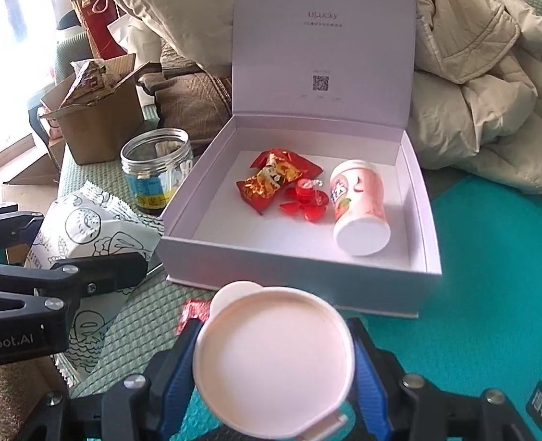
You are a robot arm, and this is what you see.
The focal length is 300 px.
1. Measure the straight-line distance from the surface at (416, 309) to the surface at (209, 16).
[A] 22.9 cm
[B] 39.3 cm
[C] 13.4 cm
[B] 39.3 cm
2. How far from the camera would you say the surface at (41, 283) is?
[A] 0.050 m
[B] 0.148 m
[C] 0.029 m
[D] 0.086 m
[D] 0.086 m
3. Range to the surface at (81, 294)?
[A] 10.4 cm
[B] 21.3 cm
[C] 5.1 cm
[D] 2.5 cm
[A] 10.4 cm
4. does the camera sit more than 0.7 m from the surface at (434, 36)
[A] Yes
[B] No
[B] No
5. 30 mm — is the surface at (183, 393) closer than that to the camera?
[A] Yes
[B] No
[B] No
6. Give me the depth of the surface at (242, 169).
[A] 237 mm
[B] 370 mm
[B] 370 mm
